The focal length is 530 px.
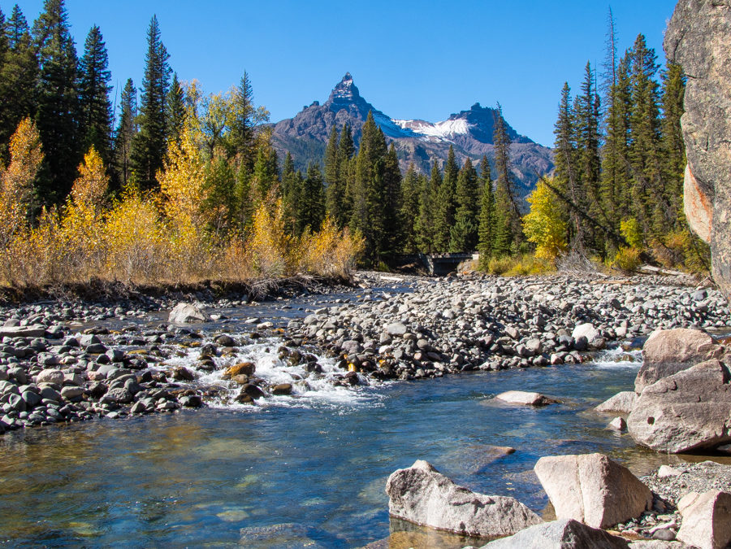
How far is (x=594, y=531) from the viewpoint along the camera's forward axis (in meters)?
3.16

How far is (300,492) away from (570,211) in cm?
4560

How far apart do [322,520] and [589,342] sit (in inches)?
451

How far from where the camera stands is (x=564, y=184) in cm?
4978

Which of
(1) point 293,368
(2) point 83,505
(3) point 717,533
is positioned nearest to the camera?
(3) point 717,533

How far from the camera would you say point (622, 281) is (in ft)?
107

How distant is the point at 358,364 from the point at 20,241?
13.2 metres

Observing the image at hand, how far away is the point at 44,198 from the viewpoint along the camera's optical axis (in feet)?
118

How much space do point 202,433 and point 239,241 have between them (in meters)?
21.0

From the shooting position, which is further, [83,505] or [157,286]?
[157,286]

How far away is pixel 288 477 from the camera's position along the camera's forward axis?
599 centimetres

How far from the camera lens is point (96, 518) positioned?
490 centimetres

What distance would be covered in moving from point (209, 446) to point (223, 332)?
24.8ft

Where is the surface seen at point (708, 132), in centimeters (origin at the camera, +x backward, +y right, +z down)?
(-437, 286, -118)

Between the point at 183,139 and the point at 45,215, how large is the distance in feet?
29.5

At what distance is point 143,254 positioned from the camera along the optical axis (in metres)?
21.2

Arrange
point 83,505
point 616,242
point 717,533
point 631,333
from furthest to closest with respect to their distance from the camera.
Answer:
point 616,242 > point 631,333 > point 83,505 > point 717,533

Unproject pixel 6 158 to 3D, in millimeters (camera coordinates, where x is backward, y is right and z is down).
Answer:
(-37134, -25287, -8185)

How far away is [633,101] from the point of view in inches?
1958

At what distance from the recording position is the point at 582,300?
68.2ft

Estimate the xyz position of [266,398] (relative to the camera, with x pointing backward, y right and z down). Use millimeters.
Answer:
(-9526, -1801, 2251)

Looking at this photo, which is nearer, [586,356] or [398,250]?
[586,356]

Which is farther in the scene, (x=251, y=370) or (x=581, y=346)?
(x=581, y=346)
